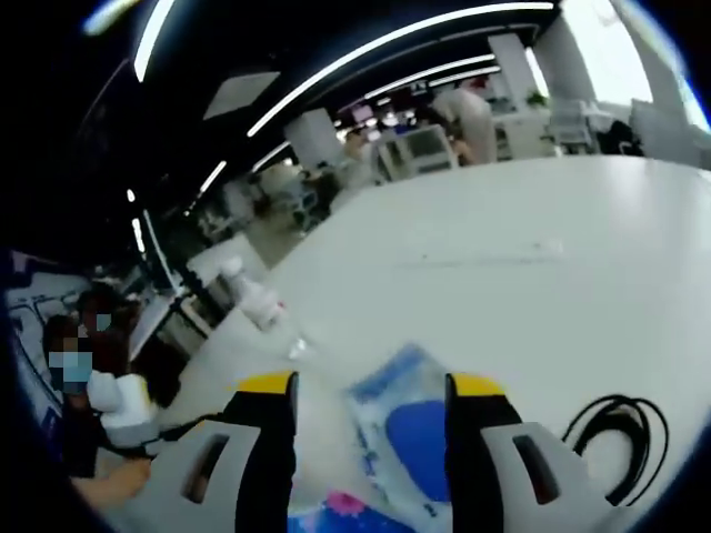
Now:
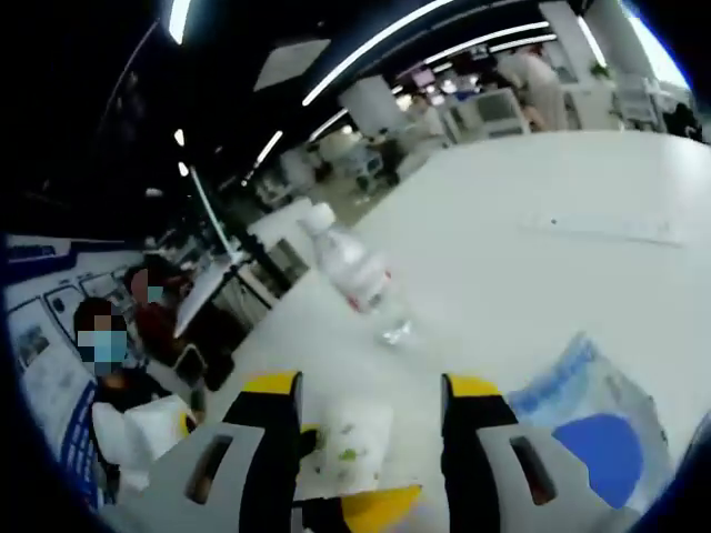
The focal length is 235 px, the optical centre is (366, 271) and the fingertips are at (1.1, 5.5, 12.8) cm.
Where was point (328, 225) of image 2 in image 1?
[238, 271]
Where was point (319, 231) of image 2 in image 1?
[232, 275]
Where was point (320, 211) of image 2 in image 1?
[233, 258]
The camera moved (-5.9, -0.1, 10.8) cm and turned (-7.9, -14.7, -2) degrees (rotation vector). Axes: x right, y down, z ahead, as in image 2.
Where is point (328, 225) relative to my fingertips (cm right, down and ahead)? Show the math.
Match in image 1: (238, 271)
Lens distortion: too large to triangulate
Depth ≈ 20.6 cm
Right of the camera = (x - centre x) × depth / focal length = (328 - 366) × 20.6 / 235 = -3.3 cm
Down from the camera = (y - centre y) × depth / focal length = (225 - 271) × 20.6 / 235 = -4.0 cm
Offset = (right, down, depth) - fingertips = (-3.3, -4.0, 20.6) - (1.1, 5.5, 12.8) = (-4.4, -9.5, 7.8) cm
Would the fingertips close on that exact spot? no
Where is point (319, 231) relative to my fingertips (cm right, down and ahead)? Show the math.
Match in image 1: (232, 275)
Lens distortion: too large to triangulate
Depth ≈ 20.6 cm
Right of the camera ≈ -4.3 cm
Down from the camera ≈ -3.6 cm
Offset = (right, down, depth) - fingertips = (-4.3, -3.6, 20.6) - (1.1, 5.5, 12.8) = (-5.4, -9.1, 7.8) cm
Would the fingertips close on that exact spot? no
